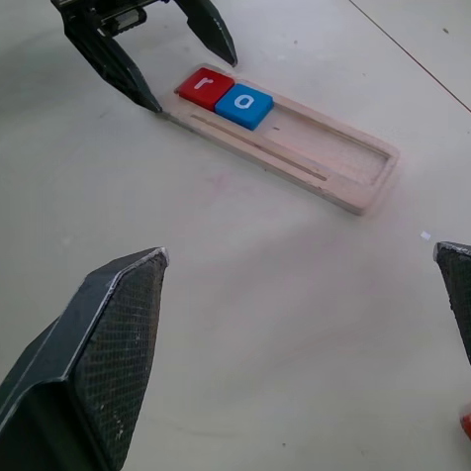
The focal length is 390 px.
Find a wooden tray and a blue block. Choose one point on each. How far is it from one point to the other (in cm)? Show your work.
Wooden tray: at (317, 152), depth ≈ 25.7 cm
Blue block: at (244, 104), depth ≈ 27.2 cm
Offset across the image ≈ 6.1 cm
Depth offset = 27.2 - 25.7 = 1.5 cm
Distance = √(offset across the image² + depth offset²) = √(6.1² + 1.5²) = 6.3 cm
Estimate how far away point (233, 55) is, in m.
0.29
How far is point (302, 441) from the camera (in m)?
0.17
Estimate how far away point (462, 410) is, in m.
0.17
